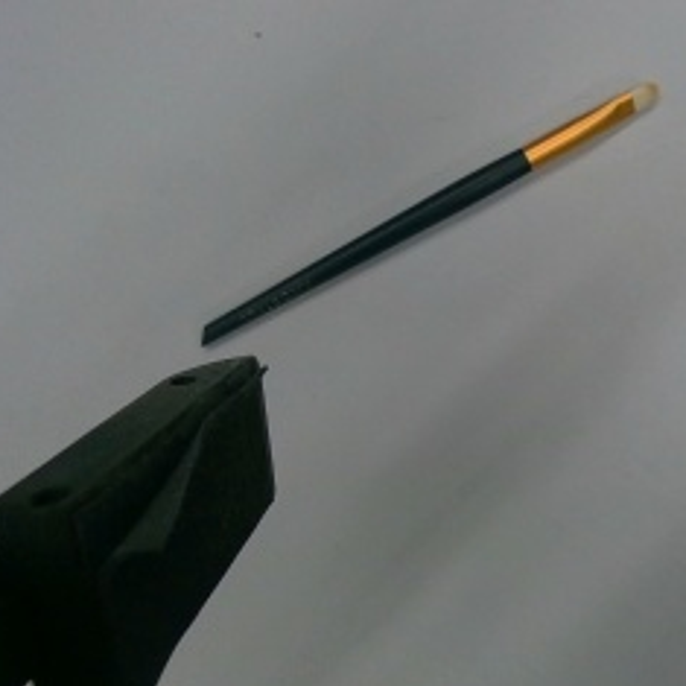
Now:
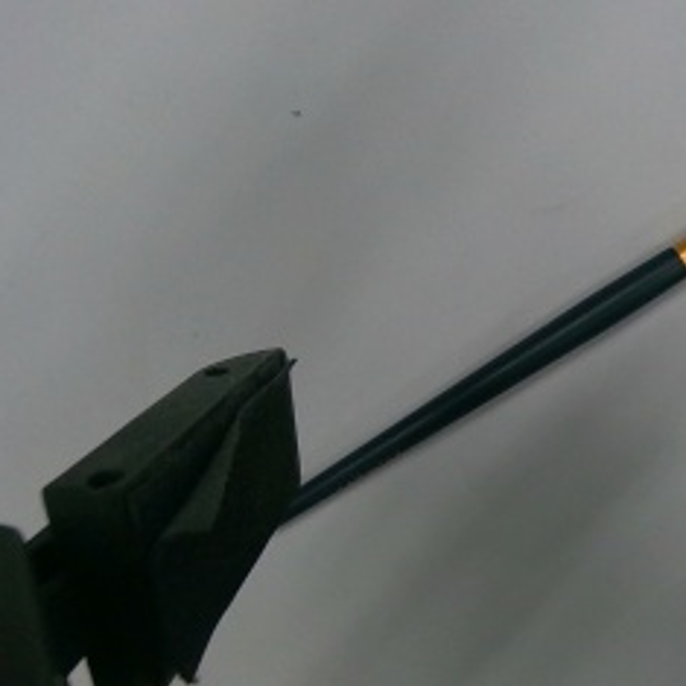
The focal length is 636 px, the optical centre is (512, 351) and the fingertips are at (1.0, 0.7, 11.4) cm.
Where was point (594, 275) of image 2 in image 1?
[464, 167]
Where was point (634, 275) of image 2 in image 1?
[489, 167]
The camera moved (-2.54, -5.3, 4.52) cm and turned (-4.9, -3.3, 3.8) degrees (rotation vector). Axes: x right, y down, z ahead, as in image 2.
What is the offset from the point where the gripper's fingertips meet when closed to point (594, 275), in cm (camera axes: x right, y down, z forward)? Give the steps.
Same point in image 1: (464, 167)
Lens distortion: small
Corrected for the turn = (464, 167) rotated by (4.9, 3.3, -3.8) degrees = (486, 110)
Shift in y = 110 − 275 = -165 px
Pixels from centre = 110 − 351 = -241 px
Depth = (focal length × move down − pixels from centre × move ahead) ÷ shift = (636 × (-5.3) − (-241) × 4.52) ÷ (-165) = (-3370.8 − (-1089.32)) ÷ (-165) = -2281.48 ÷ (-165) = 13.8 cm
Right of the camera = (x − centre x) × depth ÷ focal length = (594 − 512) × 13.8 ÷ 636 = 1.8 cm
Down from the camera = (y − centre y) × depth ÷ focal length = (275 − 351) × 13.8 ÷ 636 = -1.6 cm
Offset = (right, down, depth) − fingertips = (1.8, -1.6, 13.8) − (1.0, 0.7, 11.4) = (0.8, -2.3, 2.4) cm
Between the fingers? no
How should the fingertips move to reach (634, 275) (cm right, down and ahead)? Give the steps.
Same point in image 1: (489, 167)
Lens distortion: small
Corrected for the turn = (489, 167) rotated by (4.9, 3.3, -3.8) degrees = (511, 107)
Shift in y = 107 − 275 = -168 px
Pixels from centre = 107 − 351 = -244 px
Depth = (focal length × move down − pixels from centre × move ahead) ÷ shift = (636 × (-5.3) − (-244) × 4.52) ÷ (-168) = (-3370.8 − (-1102.88)) ÷ (-168) = -2267.92 ÷ (-168) = 13.5 cm
Right of the camera = (x − centre x) × depth ÷ focal length = (634 − 512) × 13.5 ÷ 636 = 2.6 cm
Down from the camera = (y − centre y) × depth ÷ focal length = (275 − 351) × 13.5 ÷ 636 = -1.6 cm
Offset = (right, down, depth) − fingertips = (2.6, -1.6, 13.5) − (1.0, 0.7, 11.4) = (1.6, -2.3, 2.1) cm
Between the fingers? no
